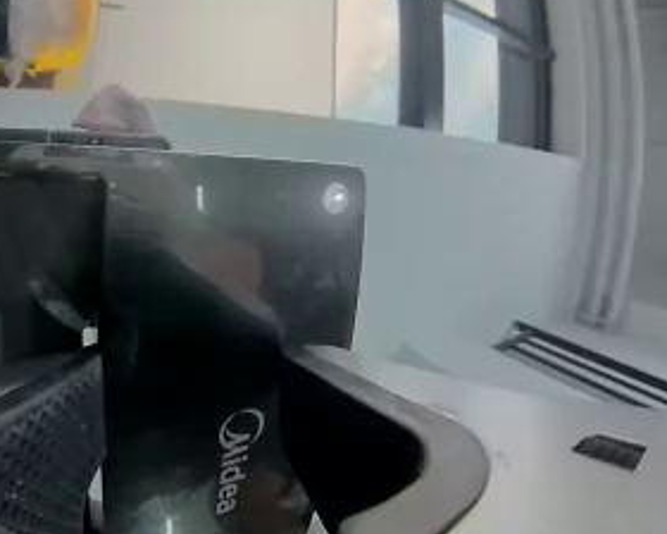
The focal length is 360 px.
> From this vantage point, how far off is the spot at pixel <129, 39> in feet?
~3.6 ft
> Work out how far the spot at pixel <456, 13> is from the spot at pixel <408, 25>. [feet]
~1.6 ft
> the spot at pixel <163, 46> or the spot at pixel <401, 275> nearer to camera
the spot at pixel <163, 46>
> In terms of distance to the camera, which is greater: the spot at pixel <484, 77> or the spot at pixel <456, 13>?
the spot at pixel <484, 77>
